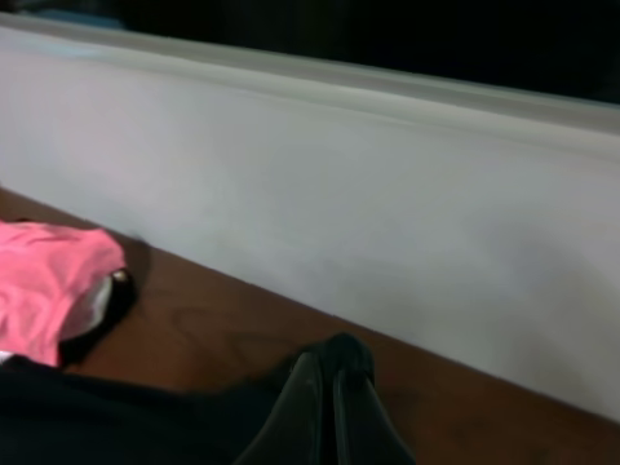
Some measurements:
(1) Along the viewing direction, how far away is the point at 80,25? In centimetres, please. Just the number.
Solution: 61.4
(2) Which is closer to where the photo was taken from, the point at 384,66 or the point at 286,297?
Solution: point at 384,66
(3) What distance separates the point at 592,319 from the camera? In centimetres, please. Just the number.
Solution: 44.3
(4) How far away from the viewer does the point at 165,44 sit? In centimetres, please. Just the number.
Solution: 53.3
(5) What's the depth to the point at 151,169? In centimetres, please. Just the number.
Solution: 65.3
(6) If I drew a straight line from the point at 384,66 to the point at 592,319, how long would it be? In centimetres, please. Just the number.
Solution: 36.0
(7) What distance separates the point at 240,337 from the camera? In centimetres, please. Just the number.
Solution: 64.7
